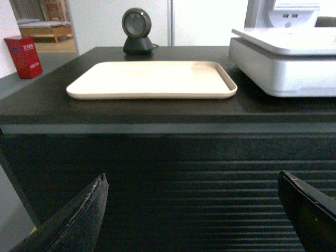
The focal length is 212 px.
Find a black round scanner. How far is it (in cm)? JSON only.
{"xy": [137, 30], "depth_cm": 66.2}
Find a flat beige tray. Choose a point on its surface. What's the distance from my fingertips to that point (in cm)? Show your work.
Where the fingertips would meet: pixel (191, 177), depth ≈ 10.0 cm
Flat beige tray: pixel (153, 79), depth ≈ 45.4 cm
Forward = object depth − fingertip depth = 45.4 − 10.0 = 35.4 cm
Right of the fingertips ≈ -5.2 cm
Down from the fingertips ≈ -13.1 cm
Distance = √(forward² + right² + down²) = √(35.4² + (-5.2)² + (-13.1)²) = 38.1 cm
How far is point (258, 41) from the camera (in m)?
0.358
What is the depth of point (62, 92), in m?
0.396
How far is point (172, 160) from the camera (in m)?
0.341
